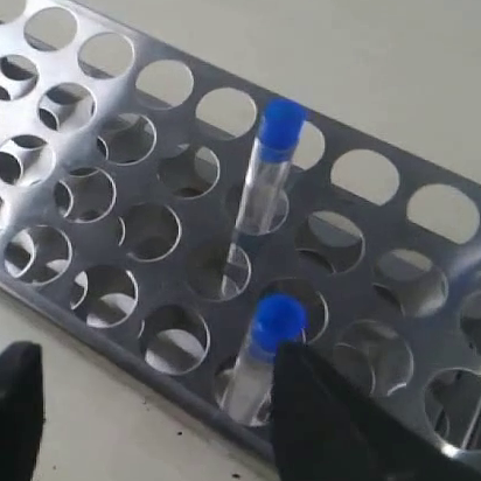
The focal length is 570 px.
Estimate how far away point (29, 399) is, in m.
0.10
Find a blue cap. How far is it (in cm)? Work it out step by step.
Pixel: (284, 116)
Opposite edges: (272, 149), (289, 100)
Size in the image = sqrt((289 - 272)^2 + (149 - 100)^2) = 52 px
Physical size: about 1.4 cm
Depth = focal length * physical size / size in the image = 570 * 1.4 / 52 = 15.3 cm
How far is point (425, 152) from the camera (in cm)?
28.9
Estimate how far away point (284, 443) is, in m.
0.11
